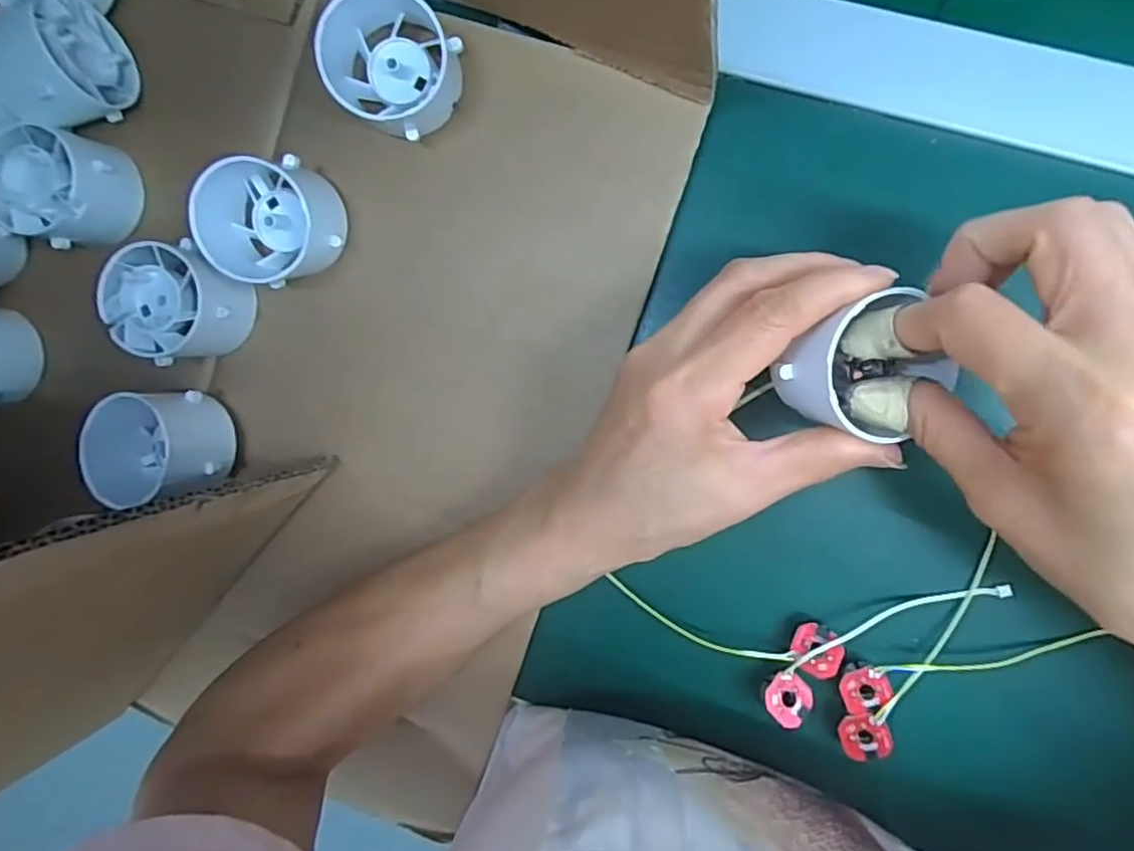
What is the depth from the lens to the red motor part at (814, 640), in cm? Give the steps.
Edge pixels: (791, 639), (842, 664)
Physical size parallel to the image plane ≈ 2.3 cm
Size in the image = √((842 - 791)² + (664 - 639)²) = 57 px
Focal length ≈ 640 px
Distance from the camera = focal length · physical size / size in the image = 640 · 2.3 / 57 = 25.8 cm
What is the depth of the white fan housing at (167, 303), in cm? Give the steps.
Edge pixels: (95, 303), (258, 303)
Physical size parallel to the image plane ≈ 7.1 cm
Size in the image = 258 - 95 = 163 px
Distance from the camera = focal length · physical size / size in the image = 640 · 7.1 / 163 = 27.9 cm
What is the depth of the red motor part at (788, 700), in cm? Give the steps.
Edge pixels: (765, 685), (802, 723)
Physical size parallel to the image plane ≈ 2.2 cm
Size in the image = √((802 - 765)² + (723 - 685)²) = 53 px
Distance from the camera = focal length · physical size / size in the image = 640 · 2.2 / 53 = 26.6 cm
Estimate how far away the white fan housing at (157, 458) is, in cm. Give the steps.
Edge pixels: (78, 451), (237, 451)
Physical size parallel to the image plane ≈ 7.1 cm
Size in the image = 237 - 78 = 159 px
Distance from the camera = focal length · physical size / size in the image = 640 · 7.1 / 159 = 28.6 cm
